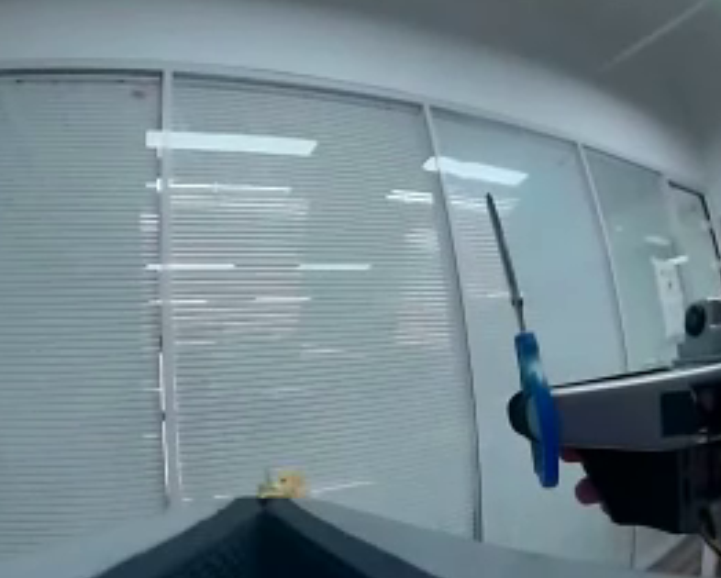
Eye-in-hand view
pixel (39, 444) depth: 0.894 m.
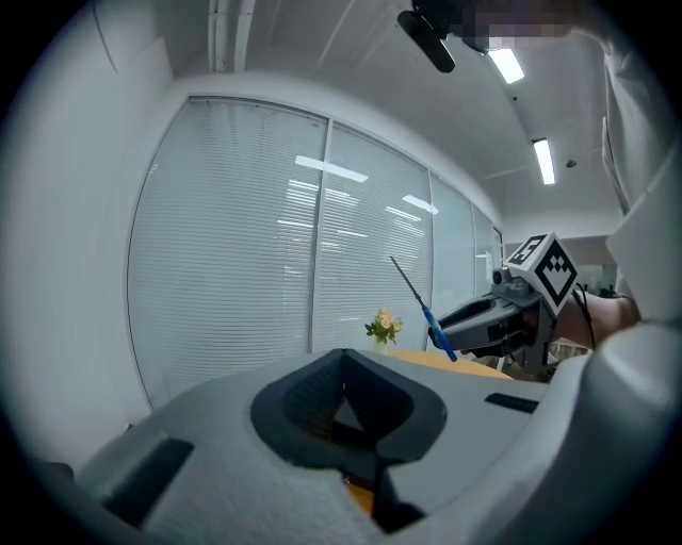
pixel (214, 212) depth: 0.694 m.
